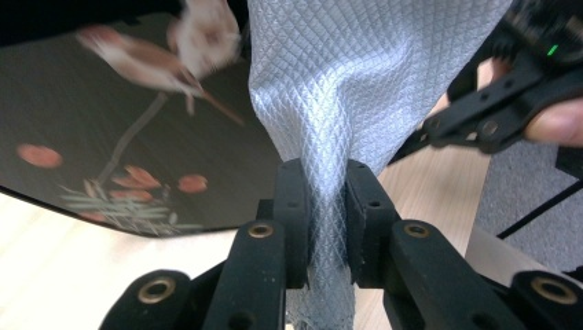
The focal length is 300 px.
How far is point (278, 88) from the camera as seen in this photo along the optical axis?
0.087m

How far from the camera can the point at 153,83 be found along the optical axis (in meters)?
0.107

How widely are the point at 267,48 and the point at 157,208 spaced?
14.5 centimetres

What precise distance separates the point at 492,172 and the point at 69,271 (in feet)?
3.752

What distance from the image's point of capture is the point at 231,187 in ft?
0.588

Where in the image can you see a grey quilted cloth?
(358, 88)

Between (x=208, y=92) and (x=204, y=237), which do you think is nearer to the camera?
(x=208, y=92)

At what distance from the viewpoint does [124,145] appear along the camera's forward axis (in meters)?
0.134

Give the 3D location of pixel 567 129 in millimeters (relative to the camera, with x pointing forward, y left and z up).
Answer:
(126, -117, 15)

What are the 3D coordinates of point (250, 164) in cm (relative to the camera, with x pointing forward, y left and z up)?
(16.1, 2.2, 0.0)

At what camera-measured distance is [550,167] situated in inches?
40.45

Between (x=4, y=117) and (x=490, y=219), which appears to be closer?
(x=4, y=117)

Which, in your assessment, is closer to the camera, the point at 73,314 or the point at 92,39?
the point at 92,39

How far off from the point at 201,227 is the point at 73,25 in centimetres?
16.1

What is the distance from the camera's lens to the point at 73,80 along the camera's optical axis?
102mm

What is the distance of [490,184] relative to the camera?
97.6cm

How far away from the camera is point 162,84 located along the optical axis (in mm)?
108
